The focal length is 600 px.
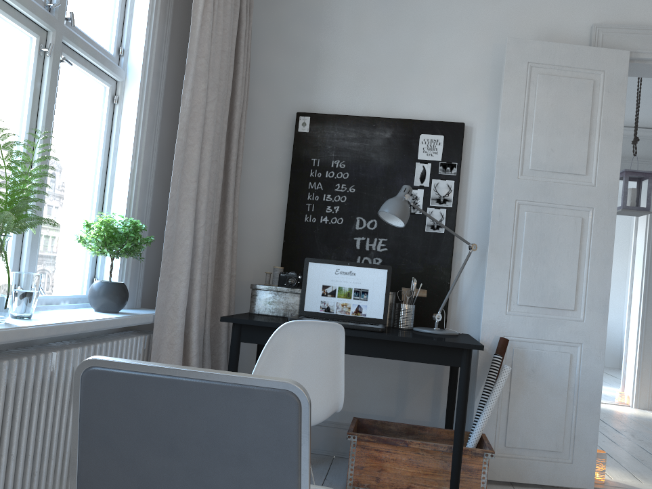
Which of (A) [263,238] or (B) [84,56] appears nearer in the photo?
(B) [84,56]

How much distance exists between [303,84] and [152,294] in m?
1.48

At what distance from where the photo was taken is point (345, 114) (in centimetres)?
347

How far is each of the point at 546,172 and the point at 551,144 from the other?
0.15 meters

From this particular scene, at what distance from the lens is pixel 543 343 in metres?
3.12

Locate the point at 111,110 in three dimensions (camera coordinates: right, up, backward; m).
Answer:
(-0.94, 0.59, -2.66)

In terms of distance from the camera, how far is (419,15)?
346cm

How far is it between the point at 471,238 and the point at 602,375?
3.23ft

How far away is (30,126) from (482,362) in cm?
233

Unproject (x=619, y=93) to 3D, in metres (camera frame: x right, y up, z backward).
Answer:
(1.57, 0.81, -3.20)

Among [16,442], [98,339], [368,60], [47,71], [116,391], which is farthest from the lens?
[368,60]

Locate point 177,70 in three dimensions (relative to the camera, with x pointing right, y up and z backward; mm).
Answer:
(-754, 886, -3083)

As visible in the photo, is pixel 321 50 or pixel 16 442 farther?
pixel 321 50

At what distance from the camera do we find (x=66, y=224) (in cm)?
243

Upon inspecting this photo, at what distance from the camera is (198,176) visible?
276 centimetres

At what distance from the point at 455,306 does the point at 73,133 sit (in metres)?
2.10

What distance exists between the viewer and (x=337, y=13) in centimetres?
352

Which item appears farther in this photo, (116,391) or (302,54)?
(302,54)

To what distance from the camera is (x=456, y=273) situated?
333cm

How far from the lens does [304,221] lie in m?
3.40

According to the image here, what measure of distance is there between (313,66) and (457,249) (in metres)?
1.35

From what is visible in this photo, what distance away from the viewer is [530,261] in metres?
3.14

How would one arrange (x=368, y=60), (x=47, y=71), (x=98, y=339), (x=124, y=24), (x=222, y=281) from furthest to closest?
(x=368, y=60)
(x=222, y=281)
(x=124, y=24)
(x=98, y=339)
(x=47, y=71)
